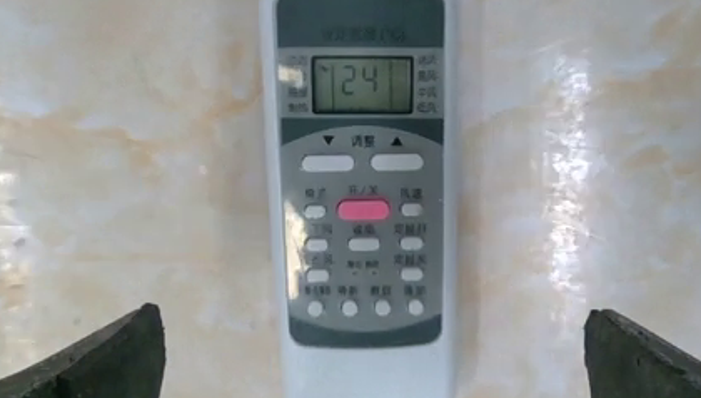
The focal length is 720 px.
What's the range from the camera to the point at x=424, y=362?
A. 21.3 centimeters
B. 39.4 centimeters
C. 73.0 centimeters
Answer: A.
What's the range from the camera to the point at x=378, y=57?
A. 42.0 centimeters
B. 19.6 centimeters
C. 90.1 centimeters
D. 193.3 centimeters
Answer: B.
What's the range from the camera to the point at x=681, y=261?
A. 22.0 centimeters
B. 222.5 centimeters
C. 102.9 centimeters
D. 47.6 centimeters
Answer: A.
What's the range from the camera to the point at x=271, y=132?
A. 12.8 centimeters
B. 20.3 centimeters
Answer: B.
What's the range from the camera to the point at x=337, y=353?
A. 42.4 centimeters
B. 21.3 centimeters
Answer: B.
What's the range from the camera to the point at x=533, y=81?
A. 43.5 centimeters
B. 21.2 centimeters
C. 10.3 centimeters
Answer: B.
